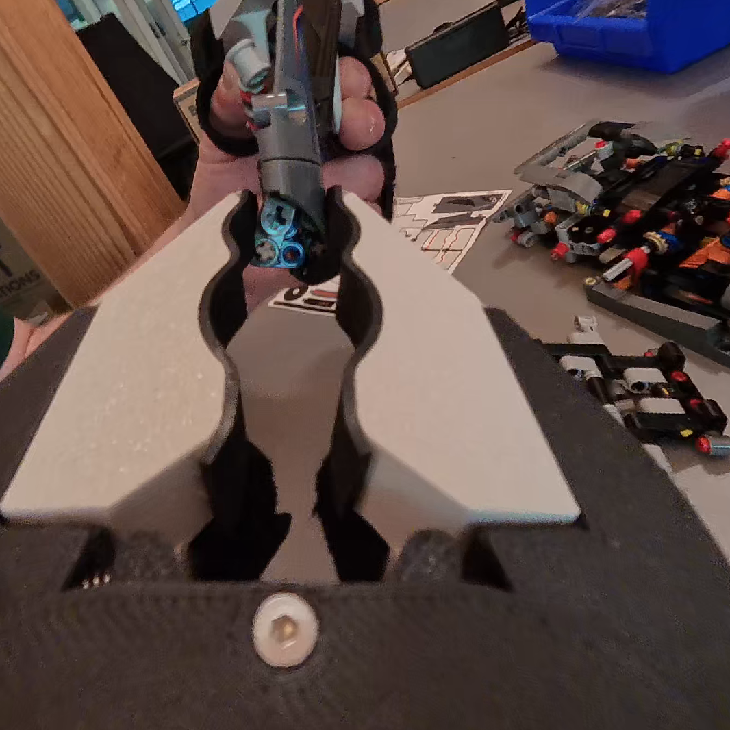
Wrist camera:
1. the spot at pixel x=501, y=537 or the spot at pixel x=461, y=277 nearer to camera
The spot at pixel x=501, y=537 is closer.
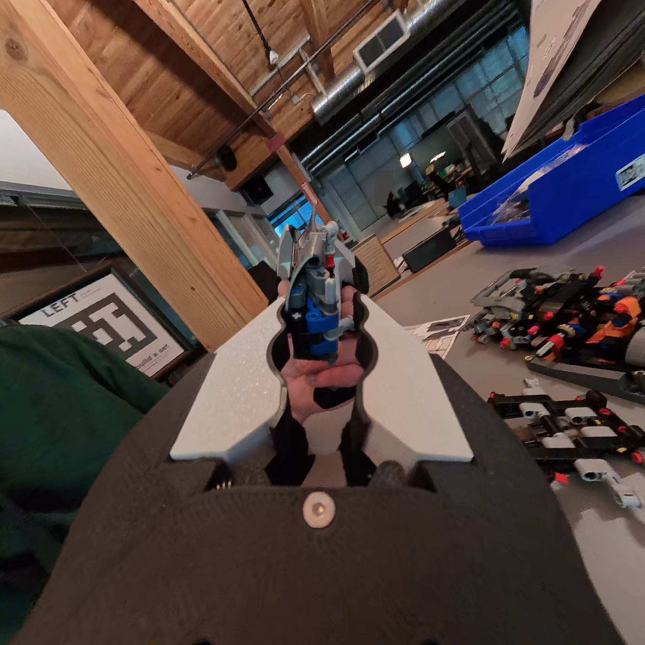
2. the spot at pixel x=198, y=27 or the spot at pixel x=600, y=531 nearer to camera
The spot at pixel x=600, y=531 is closer.
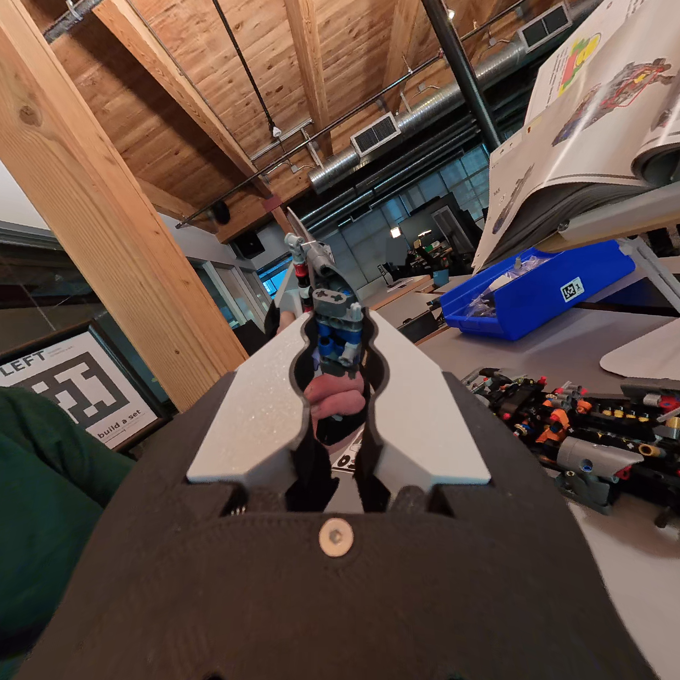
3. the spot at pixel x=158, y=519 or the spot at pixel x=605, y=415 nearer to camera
The spot at pixel x=158, y=519 is closer.
